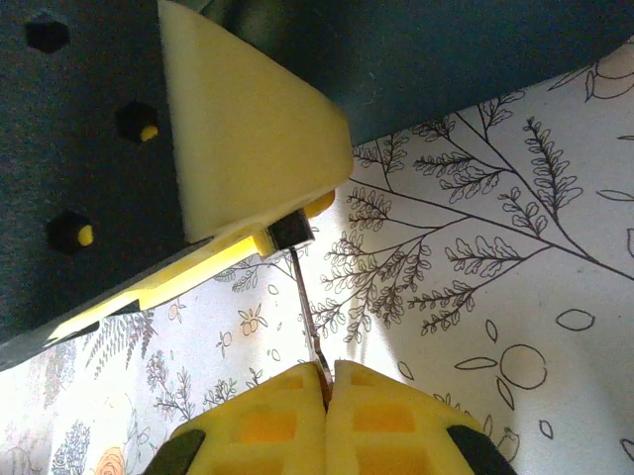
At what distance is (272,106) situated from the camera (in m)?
0.063

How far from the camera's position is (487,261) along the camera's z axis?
0.091m

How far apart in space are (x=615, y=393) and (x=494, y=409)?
22 millimetres

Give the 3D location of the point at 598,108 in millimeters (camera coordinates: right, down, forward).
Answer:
(61, -28, 84)

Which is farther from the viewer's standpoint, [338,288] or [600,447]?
[338,288]

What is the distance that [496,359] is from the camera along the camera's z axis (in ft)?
0.273

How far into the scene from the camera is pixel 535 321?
80 mm

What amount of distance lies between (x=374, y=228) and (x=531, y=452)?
0.067 m

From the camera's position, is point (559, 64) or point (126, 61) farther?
point (559, 64)

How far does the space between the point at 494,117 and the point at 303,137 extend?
0.061 metres

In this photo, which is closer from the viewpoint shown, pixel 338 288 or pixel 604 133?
pixel 604 133

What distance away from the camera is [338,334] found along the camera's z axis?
0.115 m

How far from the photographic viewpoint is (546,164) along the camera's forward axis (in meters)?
0.088

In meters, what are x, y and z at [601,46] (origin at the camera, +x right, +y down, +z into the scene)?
(0.061, -0.042, 0.083)

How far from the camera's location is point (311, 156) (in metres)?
0.068

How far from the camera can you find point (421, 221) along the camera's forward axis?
107 mm

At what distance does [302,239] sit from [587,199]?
6.0 cm

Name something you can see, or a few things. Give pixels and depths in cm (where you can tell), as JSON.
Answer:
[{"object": "padlock", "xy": [290, 232], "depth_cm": 7.9}, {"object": "key", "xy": [305, 307]}]
